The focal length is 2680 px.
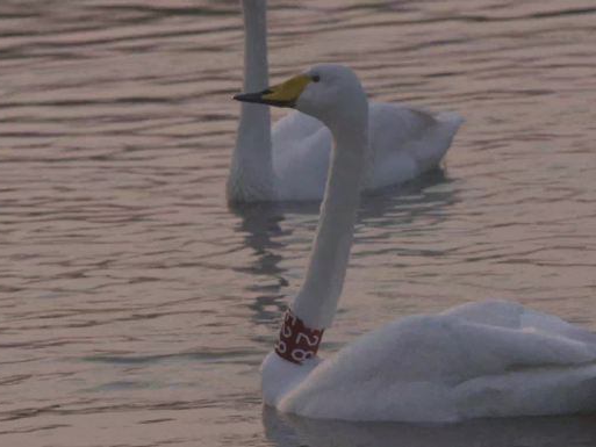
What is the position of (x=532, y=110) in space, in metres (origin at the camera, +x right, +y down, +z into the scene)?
(1.64, -0.79, 18.72)

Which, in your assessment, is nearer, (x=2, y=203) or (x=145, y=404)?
(x=145, y=404)

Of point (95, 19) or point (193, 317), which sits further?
point (95, 19)

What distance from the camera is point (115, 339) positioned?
42.2ft

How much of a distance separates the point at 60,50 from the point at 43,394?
10.5 meters

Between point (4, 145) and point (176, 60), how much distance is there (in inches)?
130

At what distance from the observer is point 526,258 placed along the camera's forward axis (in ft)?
47.0

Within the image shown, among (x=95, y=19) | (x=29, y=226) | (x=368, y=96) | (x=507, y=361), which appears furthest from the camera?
(x=95, y=19)

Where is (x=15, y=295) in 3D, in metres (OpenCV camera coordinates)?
(-1.47, 0.38, 13.94)

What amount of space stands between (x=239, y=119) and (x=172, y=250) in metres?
2.04

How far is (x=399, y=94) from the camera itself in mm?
19722

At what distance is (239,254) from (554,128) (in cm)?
376

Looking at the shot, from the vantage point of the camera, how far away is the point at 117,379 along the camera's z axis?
1215 centimetres

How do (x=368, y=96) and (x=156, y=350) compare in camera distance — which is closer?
(x=156, y=350)

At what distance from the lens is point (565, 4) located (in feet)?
78.5

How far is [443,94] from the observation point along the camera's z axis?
64.7ft

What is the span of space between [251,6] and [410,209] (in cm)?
165

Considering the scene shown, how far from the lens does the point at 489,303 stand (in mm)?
11503

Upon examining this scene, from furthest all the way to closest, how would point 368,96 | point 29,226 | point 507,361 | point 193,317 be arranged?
point 368,96
point 29,226
point 193,317
point 507,361

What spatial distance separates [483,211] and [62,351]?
3931 mm

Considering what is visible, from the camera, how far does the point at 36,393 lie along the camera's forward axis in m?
11.9

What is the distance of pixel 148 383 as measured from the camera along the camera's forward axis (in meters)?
12.1

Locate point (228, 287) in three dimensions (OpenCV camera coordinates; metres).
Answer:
(-0.37, 0.34, 14.12)
